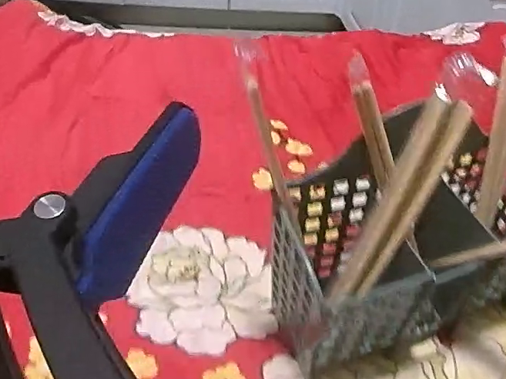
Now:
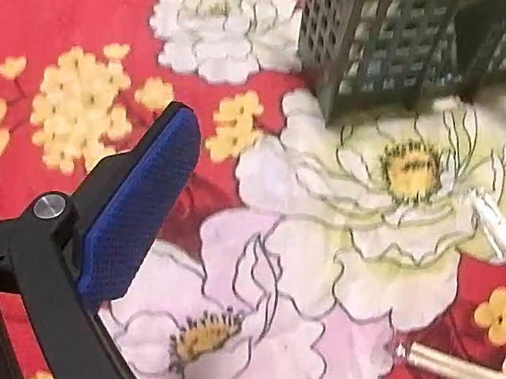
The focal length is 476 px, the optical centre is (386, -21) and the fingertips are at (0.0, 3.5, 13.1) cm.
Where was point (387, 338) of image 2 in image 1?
out of view
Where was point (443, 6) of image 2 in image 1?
[410, 300]
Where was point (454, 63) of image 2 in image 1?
[430, 312]
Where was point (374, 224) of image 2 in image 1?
out of view
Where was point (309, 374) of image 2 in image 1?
out of view
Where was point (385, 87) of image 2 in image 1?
[362, 351]
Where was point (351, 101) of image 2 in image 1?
[329, 366]
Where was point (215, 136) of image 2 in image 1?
out of view
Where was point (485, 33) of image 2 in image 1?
[457, 295]
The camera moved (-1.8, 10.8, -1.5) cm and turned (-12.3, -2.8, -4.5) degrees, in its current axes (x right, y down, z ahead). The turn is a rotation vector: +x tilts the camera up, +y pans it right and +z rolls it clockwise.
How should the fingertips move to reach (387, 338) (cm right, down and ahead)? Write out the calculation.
Same point in image 1: out of view, so can't triangulate
Estimated depth ≈ 16.7 cm
Right of the camera ≈ 0.0 cm
Down from the camera ≈ 16.0 cm
Offset = (right, down, depth) - fingertips = (0.0, 16.0, 16.7) - (0.0, 3.5, 13.1) = (0.0, 12.5, 3.6) cm
Would the fingertips close on that exact spot? no
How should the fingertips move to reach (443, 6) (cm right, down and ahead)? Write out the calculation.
Same point in image 1: (410, 300)
Lens distortion: too large to triangulate
Estimated depth ≈ 25.5 cm
Right of the camera = (x - centre x) × depth / focal length = (443 - 386) × 25.5 / 476 = 3.1 cm
Down from the camera = (y - centre y) × depth / focal length = (6 - (-21)) × 25.5 / 476 = 1.4 cm
Offset = (right, down, depth) - fingertips = (3.1, 1.4, 25.5) - (0.0, 3.5, 13.1) = (3.1, -2.1, 12.4) cm
Would the fingertips close on that exact spot? no
